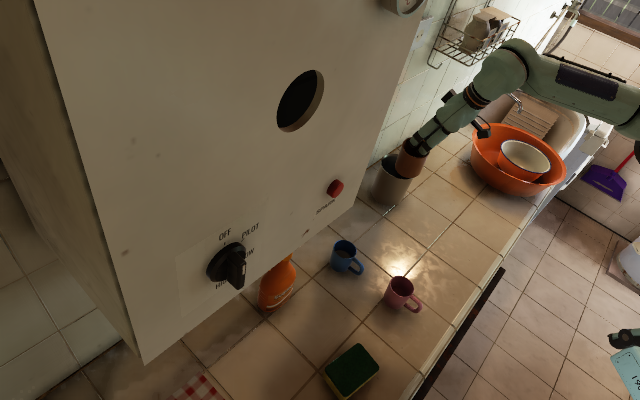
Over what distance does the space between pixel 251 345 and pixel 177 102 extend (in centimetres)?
66.0

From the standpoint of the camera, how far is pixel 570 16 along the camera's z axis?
2.300 metres

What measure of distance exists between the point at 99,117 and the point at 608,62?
2848 mm

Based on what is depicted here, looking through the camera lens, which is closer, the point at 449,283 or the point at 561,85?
the point at 561,85

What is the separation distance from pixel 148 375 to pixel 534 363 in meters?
1.822

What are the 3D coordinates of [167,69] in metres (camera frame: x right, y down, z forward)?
(-0.080, -0.068, 0.208)

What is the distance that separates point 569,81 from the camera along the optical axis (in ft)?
2.418

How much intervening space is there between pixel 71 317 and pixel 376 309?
0.589 m

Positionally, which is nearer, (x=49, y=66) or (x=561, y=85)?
(x=49, y=66)

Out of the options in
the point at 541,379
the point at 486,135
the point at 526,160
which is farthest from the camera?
the point at 541,379

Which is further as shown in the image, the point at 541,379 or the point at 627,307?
the point at 627,307

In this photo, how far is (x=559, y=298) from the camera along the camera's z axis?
2188mm

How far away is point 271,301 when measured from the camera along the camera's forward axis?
0.804 metres

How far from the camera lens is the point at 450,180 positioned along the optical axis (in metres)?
1.281

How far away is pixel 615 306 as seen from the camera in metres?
2.226

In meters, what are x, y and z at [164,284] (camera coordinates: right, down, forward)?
(-0.128, 0.070, 0.328)

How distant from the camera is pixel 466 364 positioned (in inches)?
71.24

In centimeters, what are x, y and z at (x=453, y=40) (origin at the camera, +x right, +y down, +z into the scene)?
(37.5, -44.8, 111.6)

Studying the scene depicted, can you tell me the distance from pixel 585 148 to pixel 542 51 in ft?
2.651

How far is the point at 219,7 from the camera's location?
210mm

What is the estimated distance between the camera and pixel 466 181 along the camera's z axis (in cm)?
129.5

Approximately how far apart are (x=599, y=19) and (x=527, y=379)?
2002mm

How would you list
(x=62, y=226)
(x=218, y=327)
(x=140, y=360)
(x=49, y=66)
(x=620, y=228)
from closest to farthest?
(x=49, y=66) → (x=62, y=226) → (x=140, y=360) → (x=218, y=327) → (x=620, y=228)
